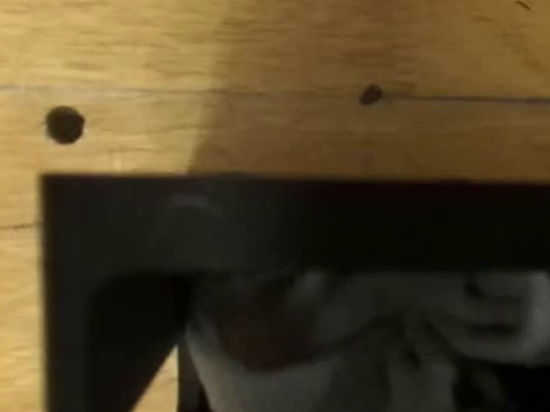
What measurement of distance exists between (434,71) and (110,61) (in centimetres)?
8.2

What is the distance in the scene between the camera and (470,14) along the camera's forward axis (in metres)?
0.223

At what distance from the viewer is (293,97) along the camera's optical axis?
22.5 cm

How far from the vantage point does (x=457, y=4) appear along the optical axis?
0.223 m

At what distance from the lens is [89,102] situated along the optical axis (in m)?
0.226

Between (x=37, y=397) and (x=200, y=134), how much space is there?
0.264 feet

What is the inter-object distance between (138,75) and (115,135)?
0.016 metres

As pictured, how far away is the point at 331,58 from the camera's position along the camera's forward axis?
224 mm

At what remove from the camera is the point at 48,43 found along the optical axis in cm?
22.5

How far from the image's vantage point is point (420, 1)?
0.223m

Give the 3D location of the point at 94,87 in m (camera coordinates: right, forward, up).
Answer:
(-0.044, 0.225, 0.029)

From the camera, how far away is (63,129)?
0.226m

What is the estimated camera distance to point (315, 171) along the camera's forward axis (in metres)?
0.226

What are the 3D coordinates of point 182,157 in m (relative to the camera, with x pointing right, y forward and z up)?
(-0.023, 0.226, 0.012)

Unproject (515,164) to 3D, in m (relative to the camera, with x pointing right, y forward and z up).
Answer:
(0.065, 0.224, 0.011)
